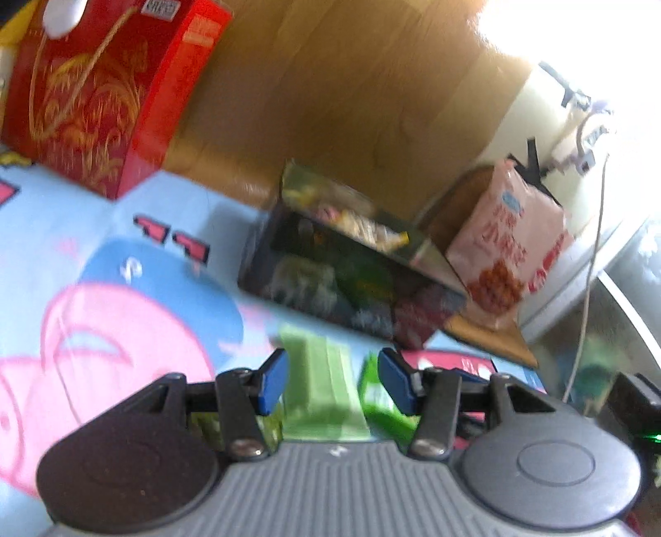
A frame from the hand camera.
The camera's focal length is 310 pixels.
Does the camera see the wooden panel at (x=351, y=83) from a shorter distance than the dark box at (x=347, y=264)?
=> Nope.
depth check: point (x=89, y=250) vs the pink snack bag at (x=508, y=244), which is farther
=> The pink snack bag at (x=508, y=244).
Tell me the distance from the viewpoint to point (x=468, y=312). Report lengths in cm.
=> 43.3 cm.
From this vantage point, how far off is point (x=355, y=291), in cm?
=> 24.3 cm.
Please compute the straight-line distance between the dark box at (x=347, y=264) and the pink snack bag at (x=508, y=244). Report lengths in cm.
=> 28.9 cm.
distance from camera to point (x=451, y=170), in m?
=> 0.377 m.
